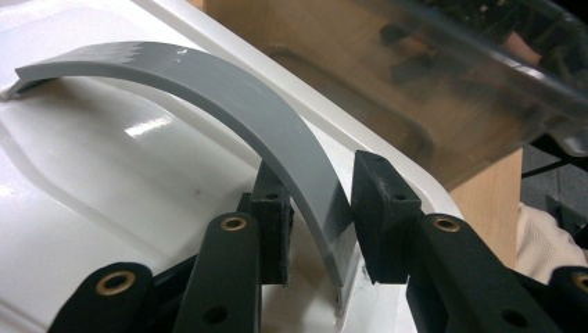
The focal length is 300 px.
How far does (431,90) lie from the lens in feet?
0.725

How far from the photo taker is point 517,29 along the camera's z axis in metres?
0.281

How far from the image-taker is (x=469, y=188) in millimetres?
262

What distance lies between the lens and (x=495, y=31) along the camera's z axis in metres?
0.294

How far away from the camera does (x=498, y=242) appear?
23.2cm
